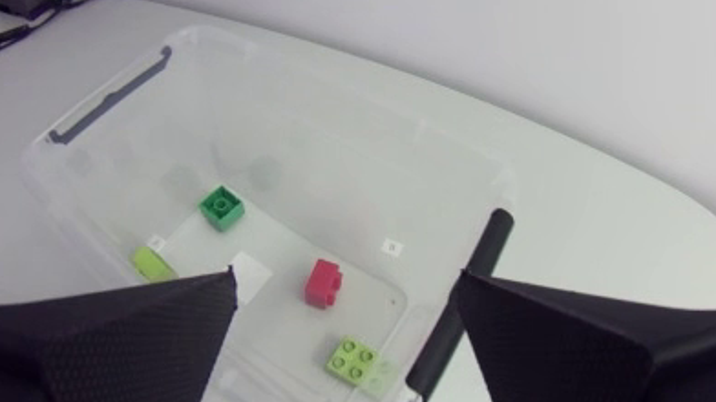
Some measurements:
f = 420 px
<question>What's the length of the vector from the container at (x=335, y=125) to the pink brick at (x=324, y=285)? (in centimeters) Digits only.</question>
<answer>13.3</answer>
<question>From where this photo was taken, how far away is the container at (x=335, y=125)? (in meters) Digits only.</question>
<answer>0.286</answer>
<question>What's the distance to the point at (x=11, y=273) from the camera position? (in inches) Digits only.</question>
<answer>13.1</answer>
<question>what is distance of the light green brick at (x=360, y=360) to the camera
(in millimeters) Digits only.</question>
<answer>311</answer>
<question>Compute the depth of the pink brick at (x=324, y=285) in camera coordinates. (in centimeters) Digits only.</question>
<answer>33.6</answer>
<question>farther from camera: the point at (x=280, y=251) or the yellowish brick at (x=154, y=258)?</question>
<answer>point at (x=280, y=251)</answer>
